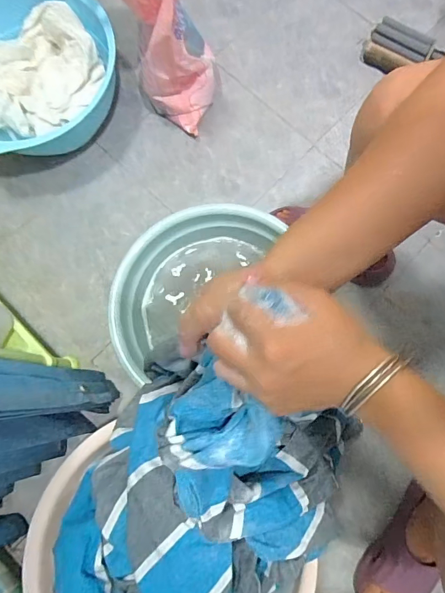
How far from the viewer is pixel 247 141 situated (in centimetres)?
86.4

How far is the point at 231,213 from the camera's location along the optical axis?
701 mm

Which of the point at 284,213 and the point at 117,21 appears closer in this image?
the point at 284,213

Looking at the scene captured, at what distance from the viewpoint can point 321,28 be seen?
35.46 inches

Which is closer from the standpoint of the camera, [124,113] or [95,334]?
[95,334]

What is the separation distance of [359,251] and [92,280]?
65.1cm

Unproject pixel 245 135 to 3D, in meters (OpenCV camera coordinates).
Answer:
(0.054, -0.334, 0.870)

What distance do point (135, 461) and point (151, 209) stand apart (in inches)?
19.47

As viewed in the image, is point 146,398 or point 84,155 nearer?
point 146,398

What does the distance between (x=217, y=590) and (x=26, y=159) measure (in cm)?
84.5

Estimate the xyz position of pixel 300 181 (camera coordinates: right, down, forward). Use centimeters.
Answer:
(16.0, -22.8, 81.6)

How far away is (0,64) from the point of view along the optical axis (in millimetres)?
875

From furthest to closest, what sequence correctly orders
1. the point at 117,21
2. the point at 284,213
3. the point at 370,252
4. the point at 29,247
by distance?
the point at 117,21, the point at 29,247, the point at 284,213, the point at 370,252

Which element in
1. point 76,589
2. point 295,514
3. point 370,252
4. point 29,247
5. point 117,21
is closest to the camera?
point 370,252

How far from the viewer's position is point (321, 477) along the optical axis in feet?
1.716

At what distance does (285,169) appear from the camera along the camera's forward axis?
2.723ft

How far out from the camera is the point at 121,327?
2.199ft

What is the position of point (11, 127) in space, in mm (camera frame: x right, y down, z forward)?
(-400, -327, 881)

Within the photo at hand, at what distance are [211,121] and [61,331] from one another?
52.2cm

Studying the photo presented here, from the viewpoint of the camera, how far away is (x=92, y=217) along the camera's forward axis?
0.877m

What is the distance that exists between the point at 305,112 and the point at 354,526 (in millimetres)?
796

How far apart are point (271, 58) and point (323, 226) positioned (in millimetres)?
772

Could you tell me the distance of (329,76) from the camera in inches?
33.78
